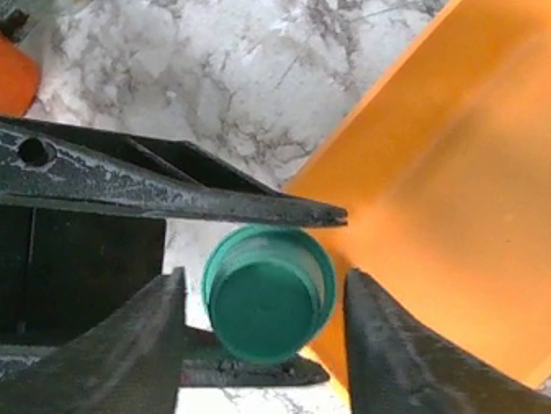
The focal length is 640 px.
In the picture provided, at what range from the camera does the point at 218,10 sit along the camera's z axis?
0.54 metres

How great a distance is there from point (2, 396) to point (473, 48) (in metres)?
0.34

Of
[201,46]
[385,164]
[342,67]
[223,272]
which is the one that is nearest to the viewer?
[223,272]

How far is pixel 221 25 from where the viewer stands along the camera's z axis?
52.9 centimetres

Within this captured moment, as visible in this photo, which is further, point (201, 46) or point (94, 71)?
point (94, 71)

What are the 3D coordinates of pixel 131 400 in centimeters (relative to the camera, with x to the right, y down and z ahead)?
(-2.2, 2.9, 9.7)

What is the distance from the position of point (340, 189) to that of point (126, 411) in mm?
290

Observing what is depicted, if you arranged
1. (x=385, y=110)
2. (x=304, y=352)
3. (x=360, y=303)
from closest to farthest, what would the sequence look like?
(x=360, y=303)
(x=304, y=352)
(x=385, y=110)

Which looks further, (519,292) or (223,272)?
(519,292)

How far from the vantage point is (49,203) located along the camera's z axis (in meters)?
0.16

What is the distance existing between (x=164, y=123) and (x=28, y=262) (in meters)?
0.34

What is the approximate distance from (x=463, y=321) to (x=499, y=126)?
0.11m

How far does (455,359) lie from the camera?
9.2 cm

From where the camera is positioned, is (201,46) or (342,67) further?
(201,46)

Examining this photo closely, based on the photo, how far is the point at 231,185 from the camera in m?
0.20

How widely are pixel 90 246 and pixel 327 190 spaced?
7.47 inches

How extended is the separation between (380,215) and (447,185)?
43mm

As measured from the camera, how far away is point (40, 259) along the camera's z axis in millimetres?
191

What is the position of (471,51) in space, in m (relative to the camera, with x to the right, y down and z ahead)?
(0.112, -0.088, 0.365)

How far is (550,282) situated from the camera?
1.069 feet

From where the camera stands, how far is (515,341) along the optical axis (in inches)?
12.79

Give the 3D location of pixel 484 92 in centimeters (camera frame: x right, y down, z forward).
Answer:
(12.4, -6.8, 38.0)

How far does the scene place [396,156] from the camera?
15.08 inches
